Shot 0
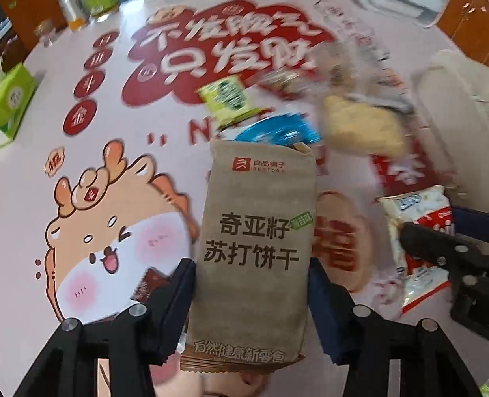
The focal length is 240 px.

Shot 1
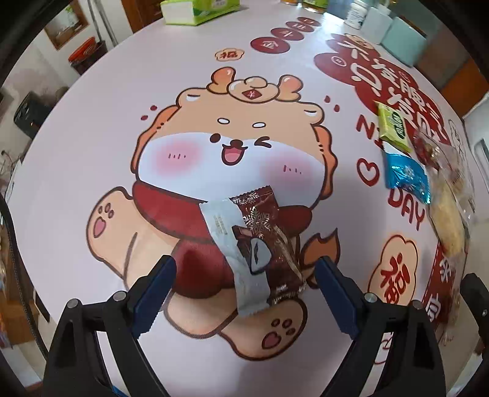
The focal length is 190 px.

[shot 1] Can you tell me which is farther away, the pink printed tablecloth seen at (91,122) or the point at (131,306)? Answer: pink printed tablecloth seen at (91,122)
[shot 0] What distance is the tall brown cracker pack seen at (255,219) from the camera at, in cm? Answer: 11
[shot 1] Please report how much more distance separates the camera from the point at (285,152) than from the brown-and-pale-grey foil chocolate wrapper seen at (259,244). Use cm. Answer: 3
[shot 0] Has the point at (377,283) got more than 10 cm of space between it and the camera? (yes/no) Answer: Yes
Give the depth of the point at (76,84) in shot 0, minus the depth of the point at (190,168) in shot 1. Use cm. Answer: 13
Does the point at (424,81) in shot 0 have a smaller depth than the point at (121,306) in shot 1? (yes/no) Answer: No
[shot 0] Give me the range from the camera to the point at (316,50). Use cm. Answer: 25
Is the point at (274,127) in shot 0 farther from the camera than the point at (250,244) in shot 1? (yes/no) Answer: Yes
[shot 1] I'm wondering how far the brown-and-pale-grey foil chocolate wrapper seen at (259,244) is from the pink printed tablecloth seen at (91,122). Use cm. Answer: 24
